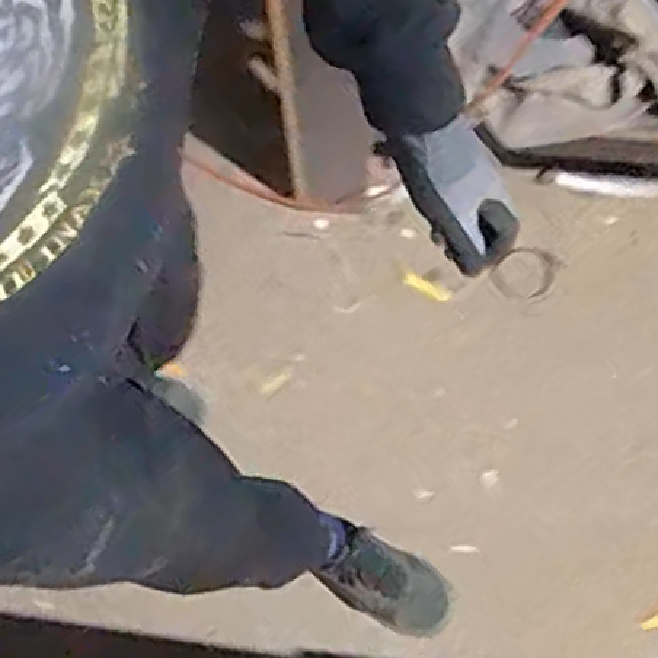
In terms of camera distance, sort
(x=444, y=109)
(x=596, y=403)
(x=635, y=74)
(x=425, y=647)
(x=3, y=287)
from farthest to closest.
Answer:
(x=596, y=403), (x=425, y=647), (x=635, y=74), (x=444, y=109), (x=3, y=287)

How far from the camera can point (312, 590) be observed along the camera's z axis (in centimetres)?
146.5

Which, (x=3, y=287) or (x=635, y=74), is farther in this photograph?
(x=635, y=74)

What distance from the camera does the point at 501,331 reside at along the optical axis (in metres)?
1.54

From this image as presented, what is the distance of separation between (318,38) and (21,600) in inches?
43.65

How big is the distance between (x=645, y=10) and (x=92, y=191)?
3.195ft

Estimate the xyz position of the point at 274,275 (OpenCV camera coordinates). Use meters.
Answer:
(-0.092, -0.090, 1.523)

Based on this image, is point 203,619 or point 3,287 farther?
point 203,619

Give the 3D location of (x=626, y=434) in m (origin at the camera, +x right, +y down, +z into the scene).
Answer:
(0.495, 0.175, 1.536)

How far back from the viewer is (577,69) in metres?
1.20

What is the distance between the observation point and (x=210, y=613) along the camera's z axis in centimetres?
142.5

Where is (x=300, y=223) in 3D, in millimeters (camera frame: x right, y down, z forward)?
(-48, -180, 1537)

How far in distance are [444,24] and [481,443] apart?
103.1 cm

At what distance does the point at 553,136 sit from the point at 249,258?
545 millimetres

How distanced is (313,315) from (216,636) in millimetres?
529

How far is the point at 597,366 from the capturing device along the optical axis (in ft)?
5.10

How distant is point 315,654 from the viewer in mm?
1397

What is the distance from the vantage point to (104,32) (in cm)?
32.3

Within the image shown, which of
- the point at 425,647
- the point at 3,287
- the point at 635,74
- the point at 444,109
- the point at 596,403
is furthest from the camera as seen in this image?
the point at 596,403

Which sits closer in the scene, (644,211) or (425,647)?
(425,647)

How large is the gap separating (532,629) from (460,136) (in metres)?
1.04

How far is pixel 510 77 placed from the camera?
47.79 inches

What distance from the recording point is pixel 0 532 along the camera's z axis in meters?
0.57
